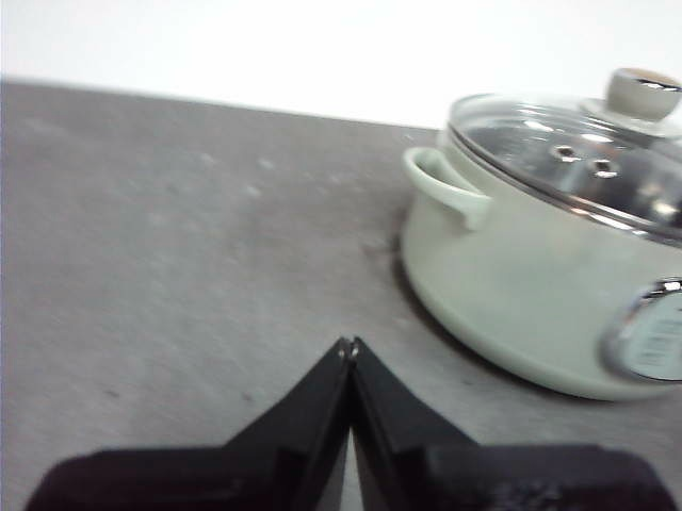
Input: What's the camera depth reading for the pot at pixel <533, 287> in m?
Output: About 0.289 metres.
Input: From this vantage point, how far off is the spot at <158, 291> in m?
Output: About 0.346 metres.
